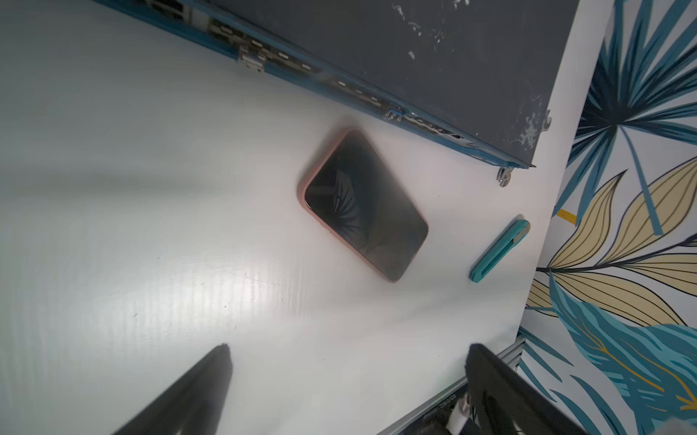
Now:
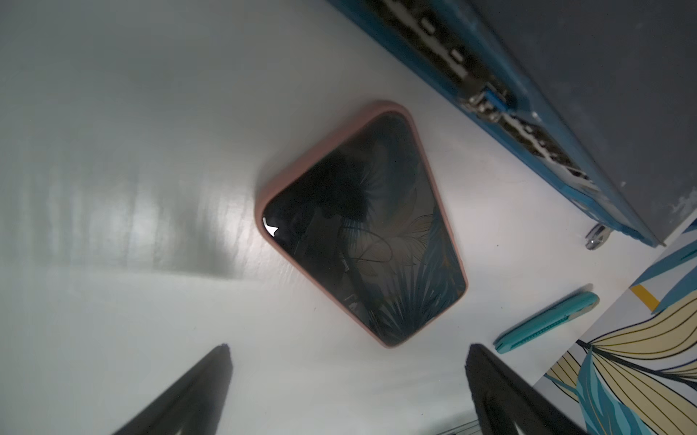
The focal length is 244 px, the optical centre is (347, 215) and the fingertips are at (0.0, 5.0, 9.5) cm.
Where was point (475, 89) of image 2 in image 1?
[386, 109]
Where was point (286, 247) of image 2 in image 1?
[319, 215]
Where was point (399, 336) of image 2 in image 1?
[397, 272]
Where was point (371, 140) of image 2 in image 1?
[347, 147]
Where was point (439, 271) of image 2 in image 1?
[407, 218]
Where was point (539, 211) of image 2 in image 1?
[456, 168]
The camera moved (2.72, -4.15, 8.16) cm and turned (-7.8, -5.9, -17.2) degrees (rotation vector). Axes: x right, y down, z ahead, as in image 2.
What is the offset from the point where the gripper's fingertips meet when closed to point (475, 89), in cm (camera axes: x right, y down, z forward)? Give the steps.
Same point in image 1: (386, 109)
Lens distortion: small, but non-square pixels can throw off triangulation
Estimated depth ≈ 7.8 cm
Right of the camera ≈ 4.1 cm
Down from the camera ≈ -3.8 cm
Offset = (right, down, depth) − fingertips = (4.1, -3.8, 7.8) − (0.0, 5.0, 9.5) = (4.1, -8.8, -1.7) cm
Would closing now pinch that exact spot? no
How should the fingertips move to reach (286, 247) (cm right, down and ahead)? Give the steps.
Same point in image 1: (319, 215)
Lens distortion: small
With the camera's turn undone = (319, 215) rotated by (7.8, 5.9, 17.2) degrees = (350, 178)
Shift in y = 178 − 247 = -69 px
Pixels from centre = 178 − 215 = -37 px
Depth = (focal length × move down − pixels from centre × move ahead) / shift = (244 × (-4.15) − (-37) × 8.16) / (-69) = (-1012.6 − (-301.92)) / (-69) = -710.68 / (-69) = 10.3 cm
Right of the camera = (x − centre x) × depth / focal length = (286 − 347) × 10.3 / 244 = -2.6 cm
Down from the camera = (y − centre y) × depth / focal length = (247 − 215) × 10.3 / 244 = 1.4 cm
Offset = (right, down, depth) − fingertips = (-2.6, 1.4, 10.3) − (0.0, 5.0, 9.5) = (-2.6, -3.6, 0.8) cm
Would closing now pinch that exact spot? no
